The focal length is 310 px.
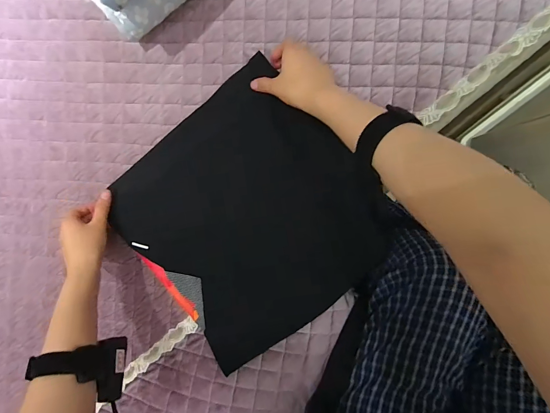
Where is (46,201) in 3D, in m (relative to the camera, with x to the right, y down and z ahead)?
(-0.358, -0.007, 0.459)

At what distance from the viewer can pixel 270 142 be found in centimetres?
44.3

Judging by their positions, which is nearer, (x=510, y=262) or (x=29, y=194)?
(x=510, y=262)

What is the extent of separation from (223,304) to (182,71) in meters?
0.343

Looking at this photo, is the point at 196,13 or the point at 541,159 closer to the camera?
the point at 196,13

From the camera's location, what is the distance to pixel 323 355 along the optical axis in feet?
1.433

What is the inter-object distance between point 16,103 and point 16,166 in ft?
0.306

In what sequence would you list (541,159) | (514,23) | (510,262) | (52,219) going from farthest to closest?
(541,159), (52,219), (514,23), (510,262)

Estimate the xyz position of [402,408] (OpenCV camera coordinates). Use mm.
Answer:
(147, 235, 375)

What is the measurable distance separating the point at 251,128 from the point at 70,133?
0.275m

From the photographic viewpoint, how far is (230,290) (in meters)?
0.442

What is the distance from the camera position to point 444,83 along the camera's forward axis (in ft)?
1.393

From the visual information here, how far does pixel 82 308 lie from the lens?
335 mm

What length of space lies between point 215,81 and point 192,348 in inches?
15.44

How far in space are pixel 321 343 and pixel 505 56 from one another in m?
0.437

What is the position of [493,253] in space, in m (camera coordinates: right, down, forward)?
(0.135, 0.029, 0.205)

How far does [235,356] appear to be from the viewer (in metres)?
0.419

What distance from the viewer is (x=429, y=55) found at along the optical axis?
1.374 feet

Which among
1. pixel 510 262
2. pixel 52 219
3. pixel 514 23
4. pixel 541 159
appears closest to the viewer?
pixel 510 262

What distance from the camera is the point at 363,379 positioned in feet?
1.310

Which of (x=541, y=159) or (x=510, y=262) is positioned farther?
(x=541, y=159)

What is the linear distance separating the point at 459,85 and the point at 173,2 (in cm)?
39.0

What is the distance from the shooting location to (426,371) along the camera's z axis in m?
0.379
